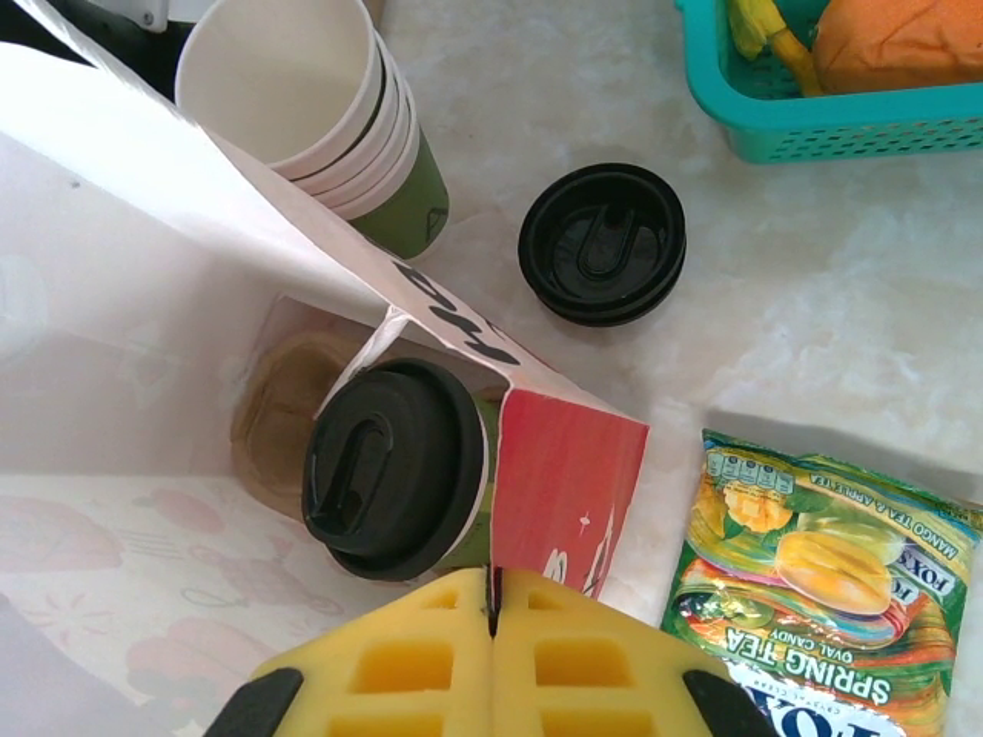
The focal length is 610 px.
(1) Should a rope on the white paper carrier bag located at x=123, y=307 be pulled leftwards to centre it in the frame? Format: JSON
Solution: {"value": "no"}
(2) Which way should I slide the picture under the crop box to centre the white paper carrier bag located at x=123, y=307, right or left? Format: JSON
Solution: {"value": "right"}
